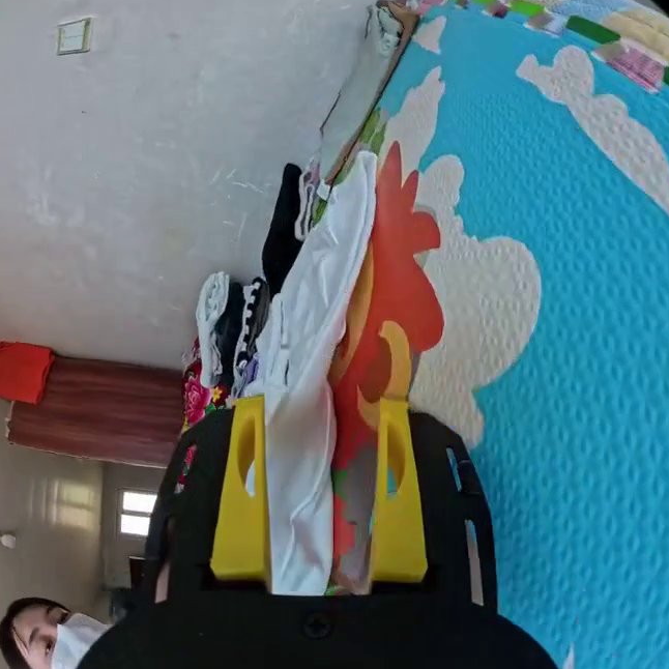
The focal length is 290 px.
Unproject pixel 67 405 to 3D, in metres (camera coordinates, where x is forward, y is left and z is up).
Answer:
(1.601, 2.047, -0.420)

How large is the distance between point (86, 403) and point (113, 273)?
127.3 cm

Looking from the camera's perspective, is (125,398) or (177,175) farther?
(125,398)

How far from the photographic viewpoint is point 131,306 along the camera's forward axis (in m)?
1.367

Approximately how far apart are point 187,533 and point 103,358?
8.321ft

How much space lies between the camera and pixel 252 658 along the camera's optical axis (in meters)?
0.027

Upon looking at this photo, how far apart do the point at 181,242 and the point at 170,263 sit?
14.4 centimetres

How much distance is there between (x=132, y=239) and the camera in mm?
1015

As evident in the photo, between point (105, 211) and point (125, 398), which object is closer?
point (105, 211)

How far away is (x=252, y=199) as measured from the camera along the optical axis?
37.68 inches

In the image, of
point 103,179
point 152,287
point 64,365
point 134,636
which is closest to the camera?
point 134,636

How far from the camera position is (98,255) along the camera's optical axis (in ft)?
3.395

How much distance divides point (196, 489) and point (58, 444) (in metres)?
2.592

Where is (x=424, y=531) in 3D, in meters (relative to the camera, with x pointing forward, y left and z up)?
(0.059, -0.023, -0.047)

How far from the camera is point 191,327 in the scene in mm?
1590

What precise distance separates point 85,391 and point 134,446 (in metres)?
0.617

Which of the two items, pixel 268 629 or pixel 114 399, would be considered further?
pixel 114 399

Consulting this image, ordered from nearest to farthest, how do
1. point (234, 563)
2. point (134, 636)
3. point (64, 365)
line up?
point (134, 636)
point (234, 563)
point (64, 365)

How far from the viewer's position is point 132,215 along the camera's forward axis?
0.922 metres

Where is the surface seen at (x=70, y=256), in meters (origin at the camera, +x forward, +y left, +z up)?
(0.981, 1.164, 0.432)

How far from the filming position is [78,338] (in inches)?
61.18

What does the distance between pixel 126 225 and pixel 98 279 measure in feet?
1.375

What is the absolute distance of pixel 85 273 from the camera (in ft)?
3.609
